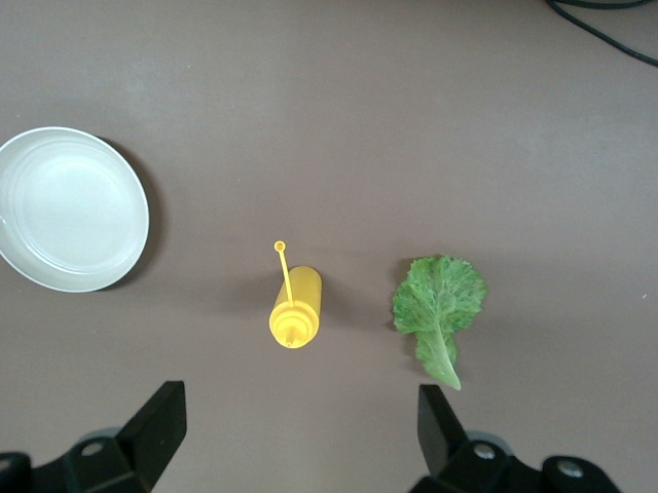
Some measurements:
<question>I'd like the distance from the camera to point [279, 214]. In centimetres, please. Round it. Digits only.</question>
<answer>50</answer>
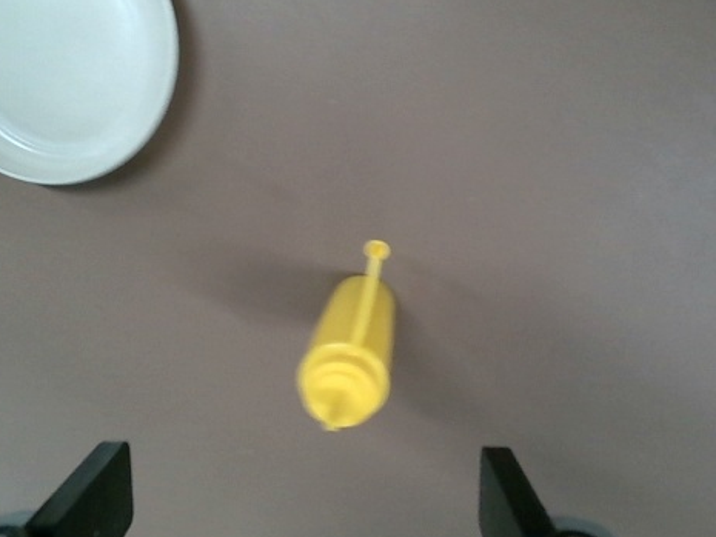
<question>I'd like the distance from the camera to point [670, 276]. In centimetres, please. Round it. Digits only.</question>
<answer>43</answer>
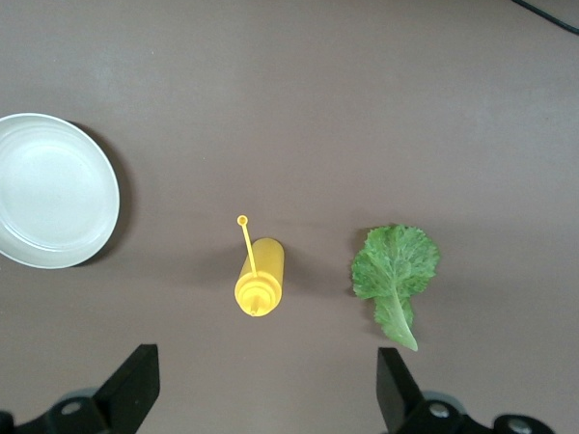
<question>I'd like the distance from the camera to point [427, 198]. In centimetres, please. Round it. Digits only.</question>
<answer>50</answer>
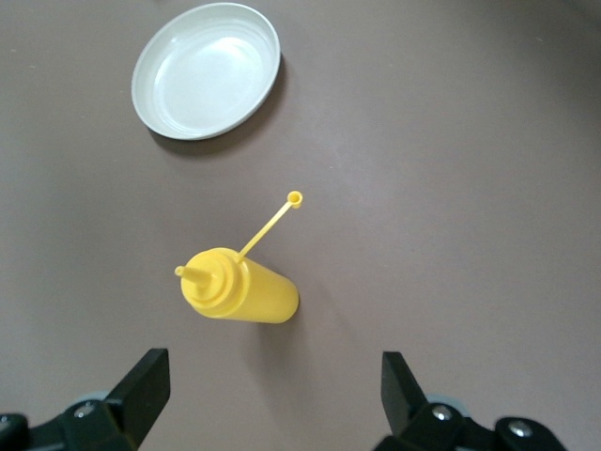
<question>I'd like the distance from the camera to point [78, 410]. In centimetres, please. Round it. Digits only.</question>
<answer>11</answer>
